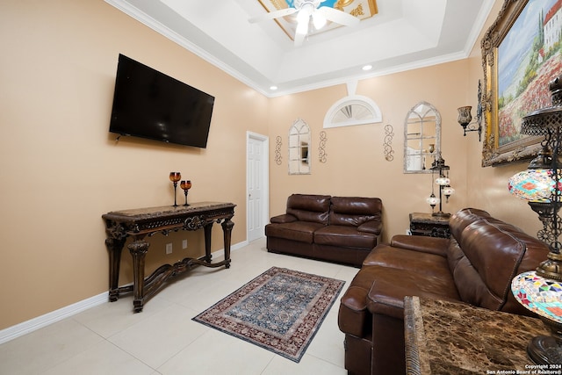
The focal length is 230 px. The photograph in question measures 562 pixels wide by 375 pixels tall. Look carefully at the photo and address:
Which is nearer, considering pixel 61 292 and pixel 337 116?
pixel 61 292

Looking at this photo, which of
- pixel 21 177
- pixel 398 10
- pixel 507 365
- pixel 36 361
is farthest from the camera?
pixel 398 10

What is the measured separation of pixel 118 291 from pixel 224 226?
1.34m

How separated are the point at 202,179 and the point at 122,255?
4.64 feet

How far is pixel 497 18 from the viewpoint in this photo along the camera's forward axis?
6.68 ft

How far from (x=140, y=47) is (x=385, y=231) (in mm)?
4457

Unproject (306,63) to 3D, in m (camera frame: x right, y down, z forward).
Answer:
(0.46, -2.26, 4.16)

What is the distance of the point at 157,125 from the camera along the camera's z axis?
2.74 meters

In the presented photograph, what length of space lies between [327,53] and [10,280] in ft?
15.5

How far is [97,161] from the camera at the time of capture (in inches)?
91.1

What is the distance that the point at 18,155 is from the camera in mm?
1852

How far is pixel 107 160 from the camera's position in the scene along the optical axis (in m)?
2.39

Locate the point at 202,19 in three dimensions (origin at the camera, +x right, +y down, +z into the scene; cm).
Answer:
(-99, -212, 289)

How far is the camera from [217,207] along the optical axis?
9.75ft

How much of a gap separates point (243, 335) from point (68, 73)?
9.22 ft

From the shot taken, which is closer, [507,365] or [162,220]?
[507,365]

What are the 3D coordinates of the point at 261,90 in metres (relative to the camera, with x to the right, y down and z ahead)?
(-0.41, -2.03, 4.76)

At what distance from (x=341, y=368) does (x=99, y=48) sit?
3.54 m

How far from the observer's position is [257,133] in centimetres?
467

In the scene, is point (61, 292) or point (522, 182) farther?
point (61, 292)

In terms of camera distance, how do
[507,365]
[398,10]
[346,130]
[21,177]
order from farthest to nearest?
1. [346,130]
2. [398,10]
3. [21,177]
4. [507,365]

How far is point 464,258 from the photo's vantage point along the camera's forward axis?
64.6 inches

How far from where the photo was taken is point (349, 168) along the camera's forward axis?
4.27 meters
